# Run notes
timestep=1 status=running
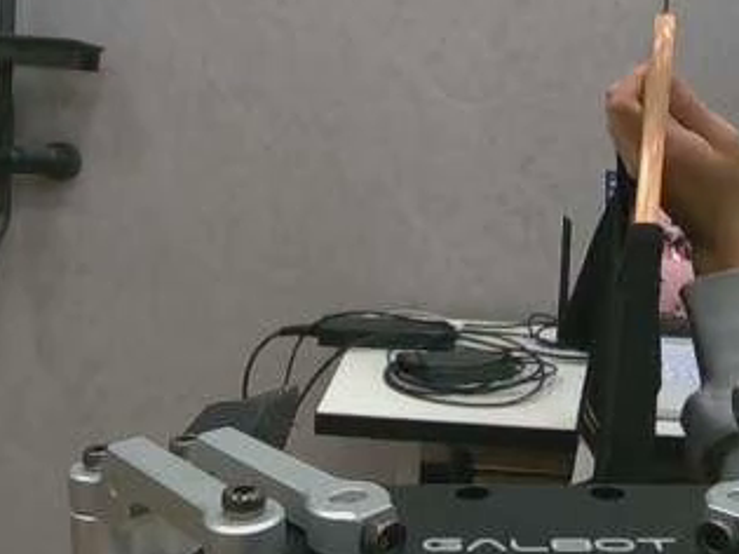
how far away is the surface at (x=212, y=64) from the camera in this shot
The surface at (x=212, y=64) has a depth from the camera of 1.2 m.

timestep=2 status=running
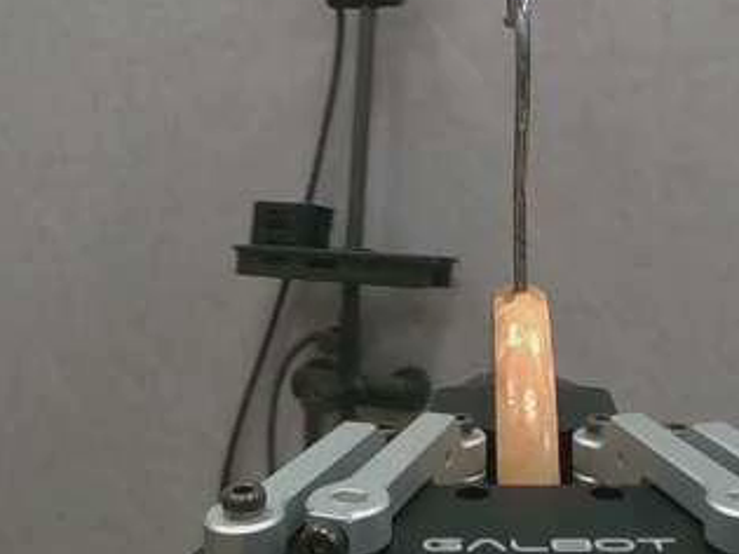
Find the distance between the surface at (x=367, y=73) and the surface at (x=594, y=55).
The surface at (x=367, y=73) and the surface at (x=594, y=55) are 0.3 m apart.

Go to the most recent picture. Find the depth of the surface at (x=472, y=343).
Seen from the camera, the surface at (x=472, y=343) lies at a depth of 1.0 m.

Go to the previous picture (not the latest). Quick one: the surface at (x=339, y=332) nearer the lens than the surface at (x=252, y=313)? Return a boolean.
True

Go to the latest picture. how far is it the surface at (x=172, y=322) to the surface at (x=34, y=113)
The 3D distance between the surface at (x=172, y=322) and the surface at (x=34, y=113) comes to 0.4 m.

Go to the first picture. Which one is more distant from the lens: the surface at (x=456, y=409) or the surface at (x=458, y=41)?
Given the surface at (x=456, y=409) and the surface at (x=458, y=41), the farther one from the lens is the surface at (x=458, y=41).

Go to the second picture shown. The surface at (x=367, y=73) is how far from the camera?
The camera is separated from the surface at (x=367, y=73) by 1.0 m.

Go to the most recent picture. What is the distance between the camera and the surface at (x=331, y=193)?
The range from the camera to the surface at (x=331, y=193) is 1.1 m.

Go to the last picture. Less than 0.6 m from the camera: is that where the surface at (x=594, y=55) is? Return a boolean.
False

